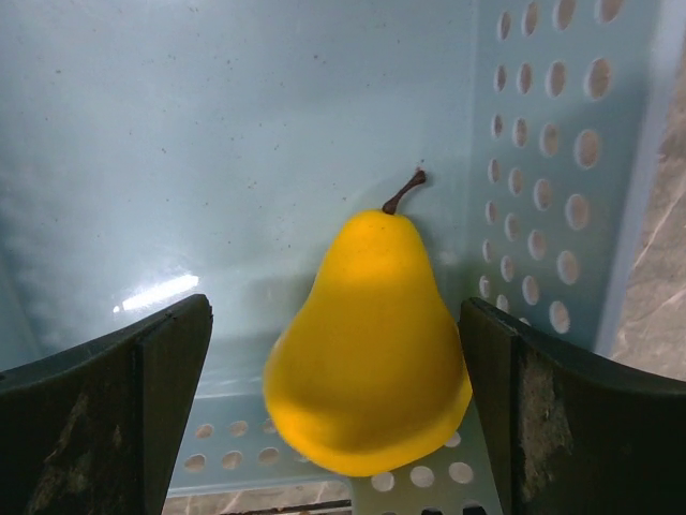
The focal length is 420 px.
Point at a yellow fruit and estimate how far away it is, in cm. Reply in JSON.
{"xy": [368, 388], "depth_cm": 12.3}
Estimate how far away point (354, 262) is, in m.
0.137
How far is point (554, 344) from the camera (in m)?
0.096
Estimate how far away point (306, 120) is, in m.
0.154
